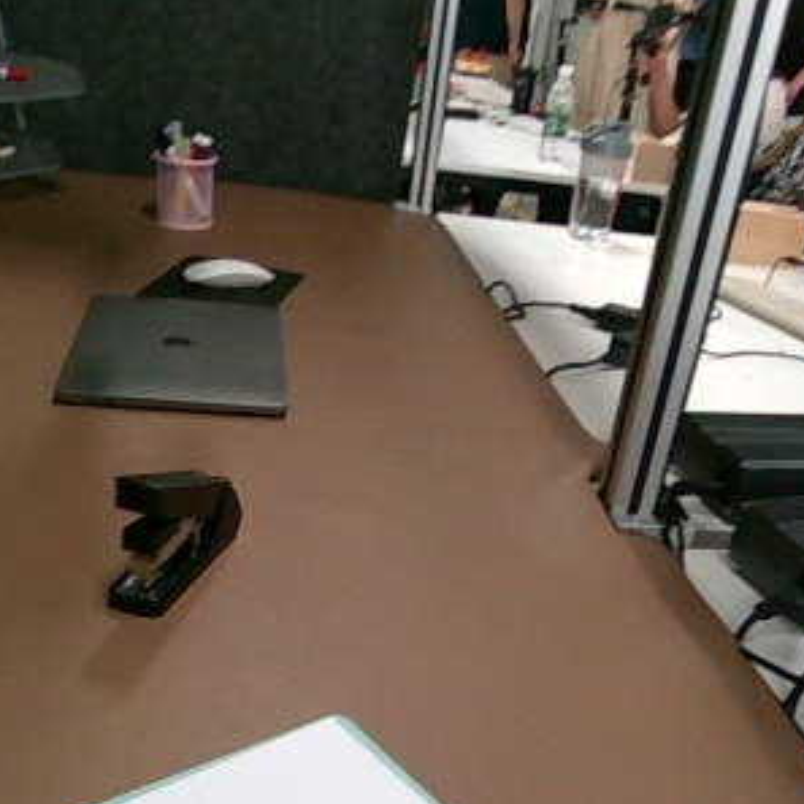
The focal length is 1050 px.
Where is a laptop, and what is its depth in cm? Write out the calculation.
Pixel: (144, 353)
Edge pixels: (71, 348), (282, 360)
Apparent size = √((282 − 71)² + (360 − 348)²) = 211 px
Real size ≈ 20.8 cm
Distance = focal length × real size ÷ apparent size = 1050 × 20.8 ÷ 211 = 103.5 cm
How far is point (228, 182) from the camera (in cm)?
185.3
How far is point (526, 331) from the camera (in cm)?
132.8
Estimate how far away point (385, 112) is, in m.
1.842
